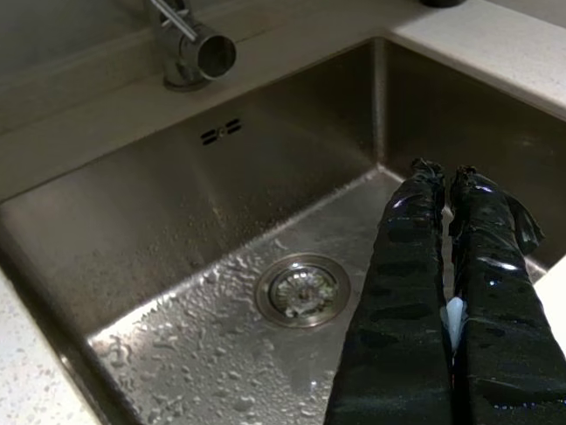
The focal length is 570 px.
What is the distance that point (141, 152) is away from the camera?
0.607m

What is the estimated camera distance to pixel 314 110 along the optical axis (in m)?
0.711

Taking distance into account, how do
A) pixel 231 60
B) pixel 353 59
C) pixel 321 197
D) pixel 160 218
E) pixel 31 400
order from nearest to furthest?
1. pixel 31 400
2. pixel 231 60
3. pixel 160 218
4. pixel 353 59
5. pixel 321 197

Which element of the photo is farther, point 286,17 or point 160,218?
point 286,17

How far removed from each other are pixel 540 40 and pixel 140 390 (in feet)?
1.952

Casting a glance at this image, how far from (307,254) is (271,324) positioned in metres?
0.113

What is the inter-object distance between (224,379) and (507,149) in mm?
399

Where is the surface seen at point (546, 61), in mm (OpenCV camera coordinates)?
(301, -174, 621)

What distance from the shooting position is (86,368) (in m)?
0.597

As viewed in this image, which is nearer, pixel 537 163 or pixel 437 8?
pixel 537 163

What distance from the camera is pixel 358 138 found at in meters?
0.779

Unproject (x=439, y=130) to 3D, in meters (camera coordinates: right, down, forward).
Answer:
(0.200, -0.104, 0.707)

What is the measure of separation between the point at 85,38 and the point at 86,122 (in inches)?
3.42

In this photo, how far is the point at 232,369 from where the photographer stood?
0.609 meters

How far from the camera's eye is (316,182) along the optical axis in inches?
30.16

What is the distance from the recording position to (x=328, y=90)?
71.2 centimetres

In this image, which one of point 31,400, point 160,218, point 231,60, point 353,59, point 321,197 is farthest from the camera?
point 321,197

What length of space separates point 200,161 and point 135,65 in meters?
0.126

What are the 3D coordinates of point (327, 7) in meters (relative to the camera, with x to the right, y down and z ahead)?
(0.064, -0.272, 0.774)

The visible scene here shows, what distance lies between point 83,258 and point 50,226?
5.0 cm

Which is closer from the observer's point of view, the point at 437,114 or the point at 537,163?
the point at 537,163

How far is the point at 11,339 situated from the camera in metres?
0.420

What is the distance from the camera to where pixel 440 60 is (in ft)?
2.168
